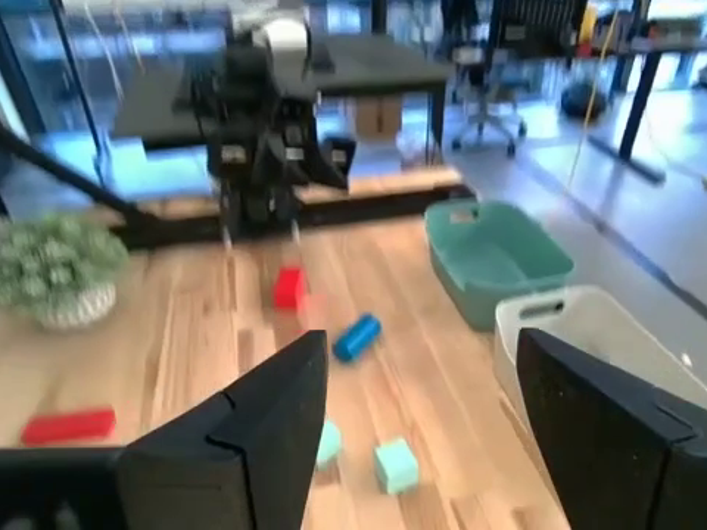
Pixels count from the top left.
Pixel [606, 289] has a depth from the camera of 202 cm.
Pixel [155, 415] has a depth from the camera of 50 cm.
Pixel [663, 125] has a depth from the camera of 369 cm.
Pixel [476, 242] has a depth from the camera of 72 cm.
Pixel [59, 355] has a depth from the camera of 57 cm.
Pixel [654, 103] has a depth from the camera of 417 cm.
